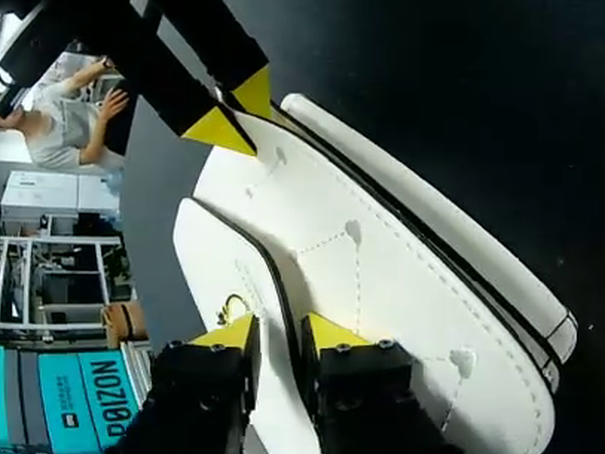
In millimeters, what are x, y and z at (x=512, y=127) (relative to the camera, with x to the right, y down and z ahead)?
(77, -34, 92)

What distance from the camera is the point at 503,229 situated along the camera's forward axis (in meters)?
0.097

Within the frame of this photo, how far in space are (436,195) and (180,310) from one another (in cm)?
31.1

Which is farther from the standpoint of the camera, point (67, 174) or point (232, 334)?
point (67, 174)

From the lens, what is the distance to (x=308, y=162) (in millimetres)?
116

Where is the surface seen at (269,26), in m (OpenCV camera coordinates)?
(-0.023, -0.151, 0.202)

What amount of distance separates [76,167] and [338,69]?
1.506m

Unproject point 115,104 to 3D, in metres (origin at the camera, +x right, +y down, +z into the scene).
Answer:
(-0.771, -0.498, 1.063)

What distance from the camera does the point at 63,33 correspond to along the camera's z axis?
0.065m

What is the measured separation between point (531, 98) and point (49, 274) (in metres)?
3.751

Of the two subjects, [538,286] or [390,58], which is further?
[390,58]

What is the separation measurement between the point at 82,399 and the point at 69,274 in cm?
272.9

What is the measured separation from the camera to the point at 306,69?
17.3 centimetres

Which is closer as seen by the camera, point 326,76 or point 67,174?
point 326,76

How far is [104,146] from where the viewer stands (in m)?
1.196

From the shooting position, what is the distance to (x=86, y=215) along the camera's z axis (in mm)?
3227

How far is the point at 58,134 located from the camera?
42.85 inches

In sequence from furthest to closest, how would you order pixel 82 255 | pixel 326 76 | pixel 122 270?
pixel 122 270 → pixel 82 255 → pixel 326 76

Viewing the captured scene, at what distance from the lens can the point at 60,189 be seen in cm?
342.9

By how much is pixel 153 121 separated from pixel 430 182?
0.450m

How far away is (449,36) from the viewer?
0.106 m

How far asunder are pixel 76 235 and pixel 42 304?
45.45 inches

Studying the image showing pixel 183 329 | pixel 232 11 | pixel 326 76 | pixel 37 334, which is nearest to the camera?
pixel 326 76
